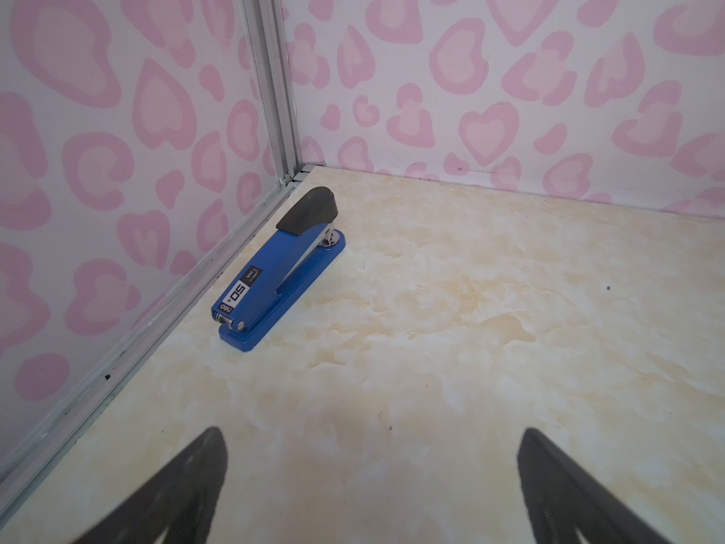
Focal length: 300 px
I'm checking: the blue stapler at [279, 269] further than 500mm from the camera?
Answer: No
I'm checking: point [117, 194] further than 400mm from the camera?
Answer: No
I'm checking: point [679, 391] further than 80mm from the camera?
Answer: Yes
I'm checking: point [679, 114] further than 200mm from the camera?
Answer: Yes
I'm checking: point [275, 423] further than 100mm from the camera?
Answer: Yes
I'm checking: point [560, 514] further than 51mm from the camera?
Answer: Yes
